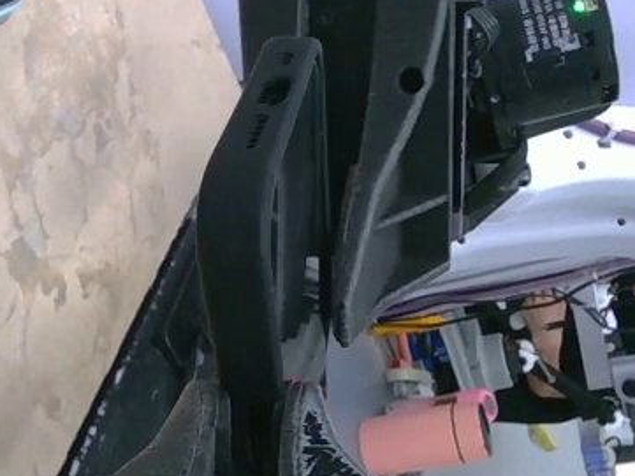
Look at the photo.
Prompt: What distance is the point at <0, 376> from the camera at? Reply in plain English.
Response: The z-distance from the camera to the point at <0, 376> is 354 mm.

Prompt: distance camera the point at <183, 222>
Reply in plain English.
Response: From where the picture was taken, the point at <183, 222> is about 567 mm away.

Prompt: By how much does the camera's distance to the point at <36, 411> exceed its distance to the point at <264, 216>? Reply in plain English.
Response: Taking the point at <264, 216> as the reference, the point at <36, 411> is farther away by 243 mm.

Prompt: What distance separates the point at <183, 222> from the point at <18, 292>? Reply in plain English.
Response: Between the point at <183, 222> and the point at <18, 292>, the distance is 199 mm.

